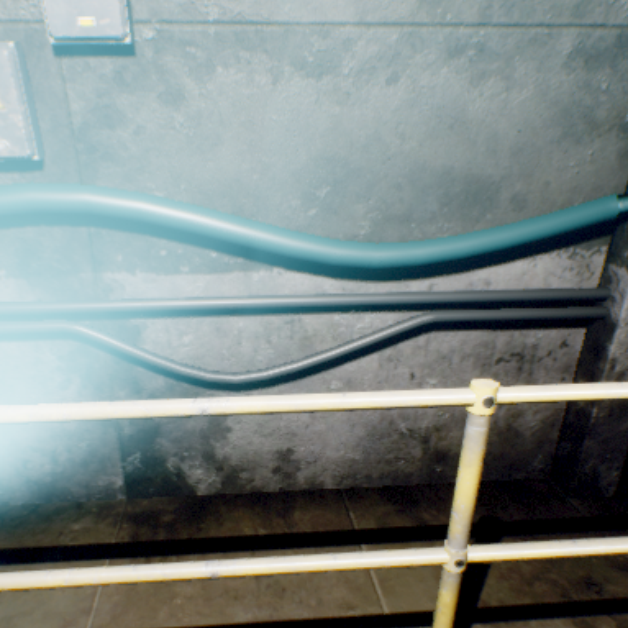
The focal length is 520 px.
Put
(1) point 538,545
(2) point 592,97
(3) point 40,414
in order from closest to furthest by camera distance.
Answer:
(3) point 40,414, (1) point 538,545, (2) point 592,97

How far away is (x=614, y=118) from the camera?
261cm

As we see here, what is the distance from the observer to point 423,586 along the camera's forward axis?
2258 mm

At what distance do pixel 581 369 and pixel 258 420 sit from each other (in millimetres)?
1760

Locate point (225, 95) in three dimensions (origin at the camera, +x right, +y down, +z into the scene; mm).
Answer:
(-379, -872, 2300)

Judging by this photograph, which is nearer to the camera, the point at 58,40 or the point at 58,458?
the point at 58,40

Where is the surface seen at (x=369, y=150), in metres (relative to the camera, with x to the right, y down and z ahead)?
(0.23, -0.69, 2.48)

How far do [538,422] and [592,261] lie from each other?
908mm

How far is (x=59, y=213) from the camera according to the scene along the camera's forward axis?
7.30 feet

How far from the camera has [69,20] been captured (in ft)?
6.48

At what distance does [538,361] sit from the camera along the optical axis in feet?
9.69

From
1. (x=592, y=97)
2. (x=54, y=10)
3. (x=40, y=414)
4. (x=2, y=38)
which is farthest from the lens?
(x=592, y=97)

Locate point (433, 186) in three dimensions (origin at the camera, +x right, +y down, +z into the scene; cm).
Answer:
(53, -56, 258)

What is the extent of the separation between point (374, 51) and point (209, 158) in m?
0.79

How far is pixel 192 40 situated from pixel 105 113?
45cm

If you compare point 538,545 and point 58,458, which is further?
point 58,458

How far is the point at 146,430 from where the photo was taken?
8.84 feet

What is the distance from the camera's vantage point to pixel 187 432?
273cm

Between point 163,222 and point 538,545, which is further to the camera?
point 163,222

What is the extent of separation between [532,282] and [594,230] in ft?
1.18

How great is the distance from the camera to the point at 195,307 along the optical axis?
247 centimetres

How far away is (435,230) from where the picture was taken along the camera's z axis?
2646mm

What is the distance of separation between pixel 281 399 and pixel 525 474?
2461mm
